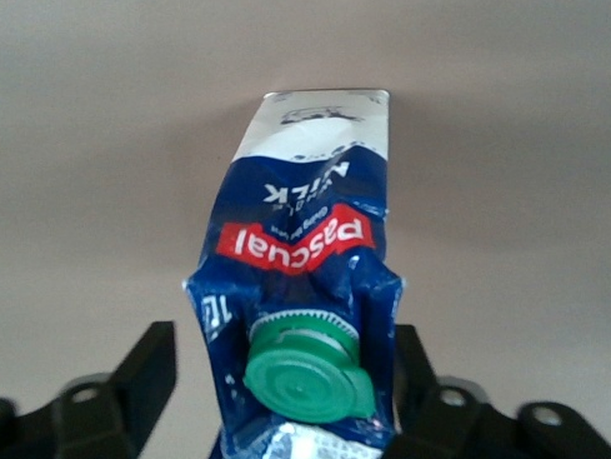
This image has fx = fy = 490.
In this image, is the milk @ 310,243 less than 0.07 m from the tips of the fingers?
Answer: Yep.
